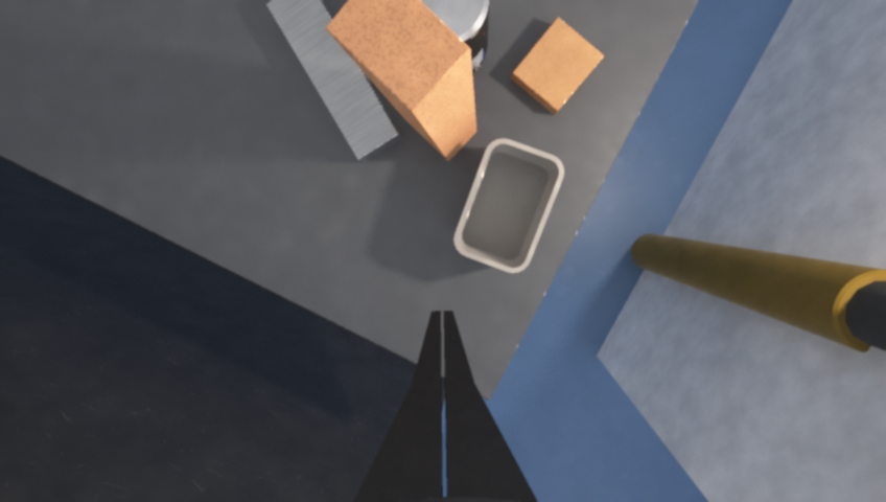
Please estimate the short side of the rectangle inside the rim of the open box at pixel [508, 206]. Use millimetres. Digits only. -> 69
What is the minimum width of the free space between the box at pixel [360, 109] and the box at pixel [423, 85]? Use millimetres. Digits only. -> 13
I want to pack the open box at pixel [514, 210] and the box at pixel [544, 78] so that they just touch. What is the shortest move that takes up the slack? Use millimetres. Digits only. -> 52
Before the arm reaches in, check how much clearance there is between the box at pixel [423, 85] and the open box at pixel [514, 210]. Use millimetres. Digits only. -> 27
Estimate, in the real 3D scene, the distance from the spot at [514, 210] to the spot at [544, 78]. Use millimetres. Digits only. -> 141
